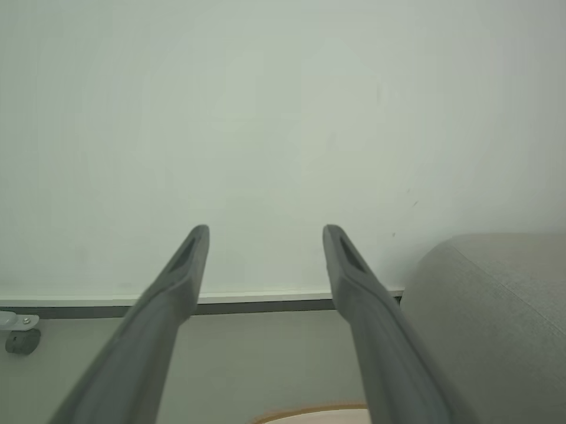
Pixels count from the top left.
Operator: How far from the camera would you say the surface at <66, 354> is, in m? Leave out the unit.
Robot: 0.573
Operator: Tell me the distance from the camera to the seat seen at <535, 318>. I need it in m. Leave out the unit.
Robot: 0.446
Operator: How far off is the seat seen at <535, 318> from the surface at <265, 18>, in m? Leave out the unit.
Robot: 0.661
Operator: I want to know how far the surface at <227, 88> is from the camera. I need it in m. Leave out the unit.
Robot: 0.533
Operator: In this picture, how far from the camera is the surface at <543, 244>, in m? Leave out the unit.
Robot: 0.606
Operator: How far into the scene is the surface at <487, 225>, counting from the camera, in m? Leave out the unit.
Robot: 0.818
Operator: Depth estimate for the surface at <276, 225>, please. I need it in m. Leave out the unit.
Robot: 0.677
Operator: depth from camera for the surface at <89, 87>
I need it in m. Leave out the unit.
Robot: 0.479
